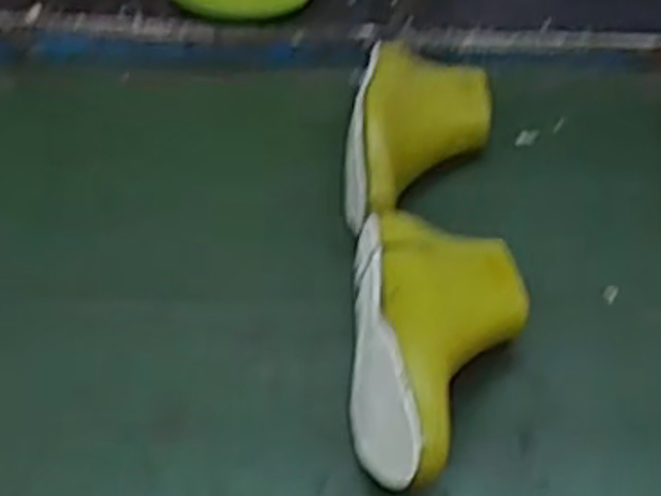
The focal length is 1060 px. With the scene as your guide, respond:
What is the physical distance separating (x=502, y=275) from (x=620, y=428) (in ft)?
0.448

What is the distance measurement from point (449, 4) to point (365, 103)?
0.321 metres

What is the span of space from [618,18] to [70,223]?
63.6cm

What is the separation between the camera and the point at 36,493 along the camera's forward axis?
65.2 centimetres

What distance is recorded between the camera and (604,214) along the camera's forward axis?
0.900 meters

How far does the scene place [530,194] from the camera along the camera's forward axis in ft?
3.023

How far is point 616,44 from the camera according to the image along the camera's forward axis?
1068 millimetres

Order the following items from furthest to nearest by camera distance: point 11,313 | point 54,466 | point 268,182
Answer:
point 268,182, point 11,313, point 54,466

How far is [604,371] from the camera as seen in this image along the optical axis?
2.478ft

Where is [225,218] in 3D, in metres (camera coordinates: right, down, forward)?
(-0.086, -0.024, 0.878)

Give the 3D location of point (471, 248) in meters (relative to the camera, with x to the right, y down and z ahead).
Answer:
(0.104, 0.001, 0.781)

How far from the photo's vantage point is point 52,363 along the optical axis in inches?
29.13

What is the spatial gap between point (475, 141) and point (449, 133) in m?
0.040

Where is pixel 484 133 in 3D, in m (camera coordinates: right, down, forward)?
(0.134, -0.099, 0.934)

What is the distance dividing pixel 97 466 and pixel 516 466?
0.268m

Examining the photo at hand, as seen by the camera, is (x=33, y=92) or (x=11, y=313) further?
(x=33, y=92)

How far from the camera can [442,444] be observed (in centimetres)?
60.6

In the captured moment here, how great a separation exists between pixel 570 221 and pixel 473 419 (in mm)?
256

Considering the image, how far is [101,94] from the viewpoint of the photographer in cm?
100.8

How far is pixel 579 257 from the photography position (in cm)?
85.3

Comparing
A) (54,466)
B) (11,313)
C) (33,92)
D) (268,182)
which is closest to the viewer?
(54,466)

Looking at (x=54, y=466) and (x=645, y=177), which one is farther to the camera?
(x=645, y=177)

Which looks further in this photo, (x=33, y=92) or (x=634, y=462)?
(x=33, y=92)
